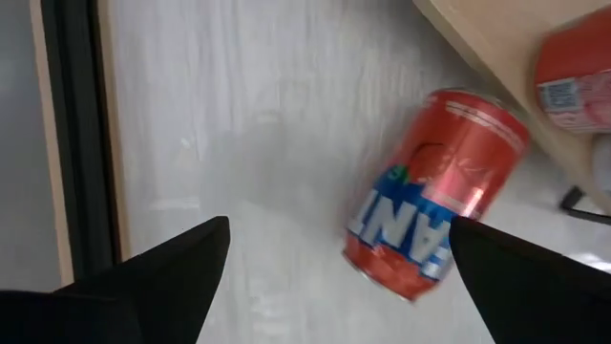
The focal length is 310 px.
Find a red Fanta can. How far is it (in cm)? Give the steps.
Location: (434, 195)
Opposite edges: (375, 281), (491, 101)
Apparent size = √((491 − 375)² + (281 − 101)²) = 214 px
Physical size ≈ 11.5 cm
Depth = focal length × physical size ÷ apparent size = 310 × 11.5 ÷ 214 = 16.7 cm
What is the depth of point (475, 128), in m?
0.165
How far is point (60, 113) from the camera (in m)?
0.181
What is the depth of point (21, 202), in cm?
20.3
